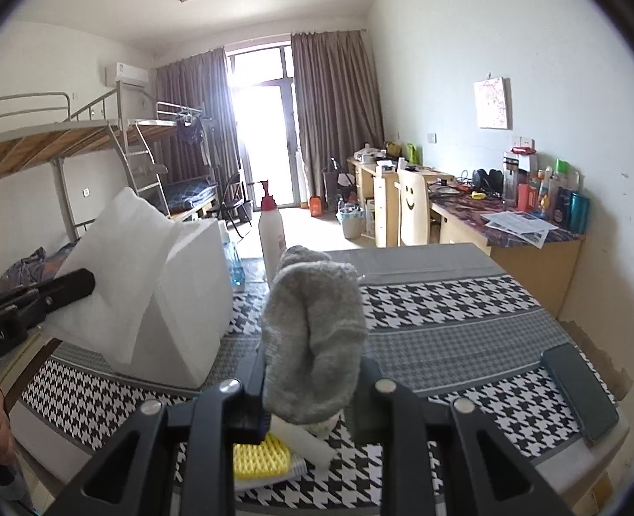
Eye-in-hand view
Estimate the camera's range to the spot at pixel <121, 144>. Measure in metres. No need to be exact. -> 1.54
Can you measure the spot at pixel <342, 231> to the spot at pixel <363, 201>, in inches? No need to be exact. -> 15
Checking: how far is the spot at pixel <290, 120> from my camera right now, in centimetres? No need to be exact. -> 355
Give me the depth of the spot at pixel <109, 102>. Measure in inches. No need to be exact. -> 81
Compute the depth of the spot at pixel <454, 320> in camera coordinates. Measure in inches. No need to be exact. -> 14
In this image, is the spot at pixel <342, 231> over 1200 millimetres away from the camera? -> Yes.
